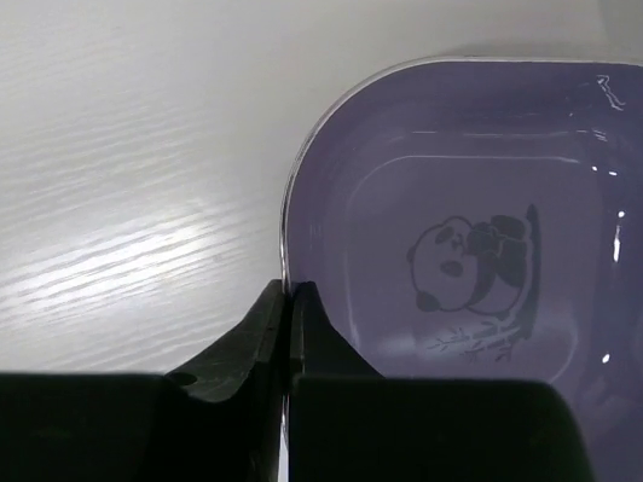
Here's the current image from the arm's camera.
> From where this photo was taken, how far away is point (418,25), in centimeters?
Around 16.0 cm.
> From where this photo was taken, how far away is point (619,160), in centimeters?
Around 16.5 cm.
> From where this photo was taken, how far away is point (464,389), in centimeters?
Around 3.3 cm.
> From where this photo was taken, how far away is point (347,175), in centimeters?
Around 16.7 cm.
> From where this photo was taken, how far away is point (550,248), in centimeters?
Around 17.0 cm.
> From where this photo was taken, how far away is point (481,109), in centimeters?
Around 16.1 cm.
